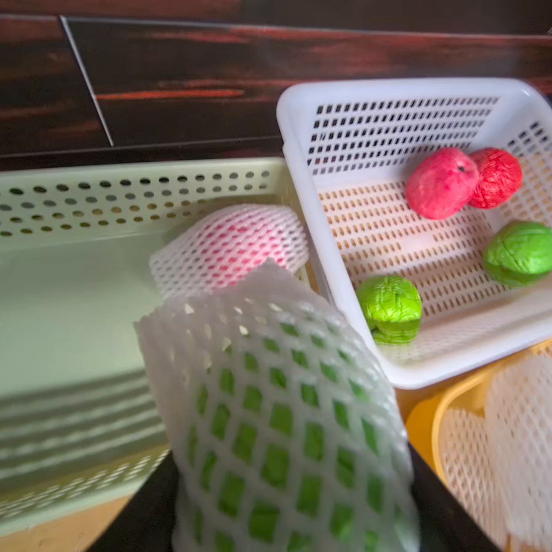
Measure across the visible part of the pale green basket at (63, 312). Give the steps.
Physical span ~ 20.5 cm
Endpoints: (57, 170), (73, 512)
Span in pixels = sqrt((73 - 57)**2 + (512 - 170)**2) = 342 px
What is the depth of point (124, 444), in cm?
24.5
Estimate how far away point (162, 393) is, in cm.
8.3
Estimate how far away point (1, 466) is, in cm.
22.2
